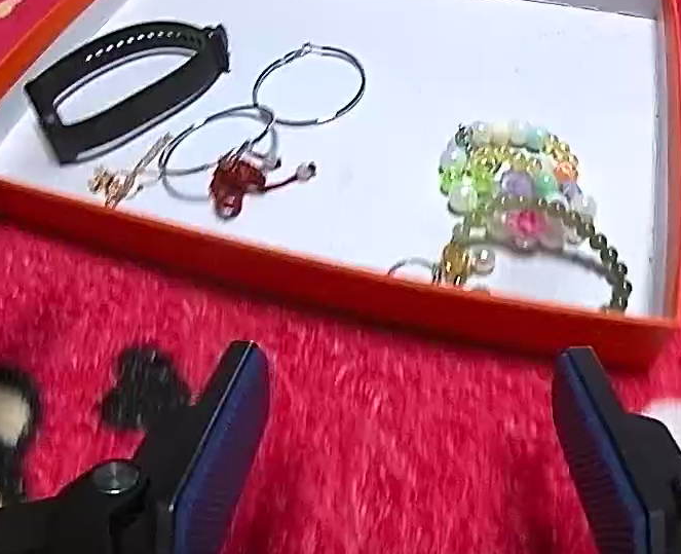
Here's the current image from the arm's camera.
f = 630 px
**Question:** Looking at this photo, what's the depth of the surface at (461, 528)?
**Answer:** 15.6 cm

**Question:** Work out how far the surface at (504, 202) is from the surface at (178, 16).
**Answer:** 22.3 cm

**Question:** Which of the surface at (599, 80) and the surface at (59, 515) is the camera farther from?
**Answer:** The surface at (599, 80)

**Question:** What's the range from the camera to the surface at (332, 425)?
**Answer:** 17.9 cm

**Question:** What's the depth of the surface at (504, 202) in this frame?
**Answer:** 18.9 cm

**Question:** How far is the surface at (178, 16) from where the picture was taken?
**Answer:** 31.6 cm

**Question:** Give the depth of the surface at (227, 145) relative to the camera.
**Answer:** 24.9 cm

